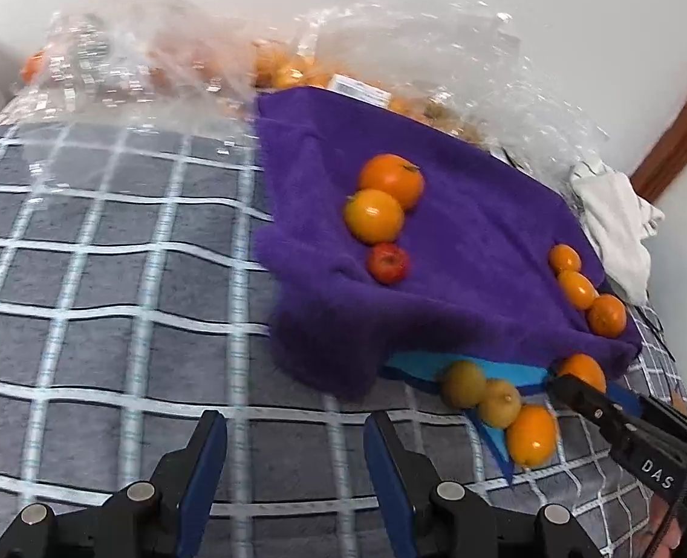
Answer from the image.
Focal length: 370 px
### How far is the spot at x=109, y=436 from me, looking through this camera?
about 10.8 cm

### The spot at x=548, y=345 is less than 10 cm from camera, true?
no

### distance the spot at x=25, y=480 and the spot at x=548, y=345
about 28.3 cm

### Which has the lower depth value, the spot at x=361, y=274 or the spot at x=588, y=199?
the spot at x=361, y=274

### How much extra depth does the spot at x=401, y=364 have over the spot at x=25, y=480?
about 10.4 cm

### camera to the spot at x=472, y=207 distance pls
about 32.2 cm

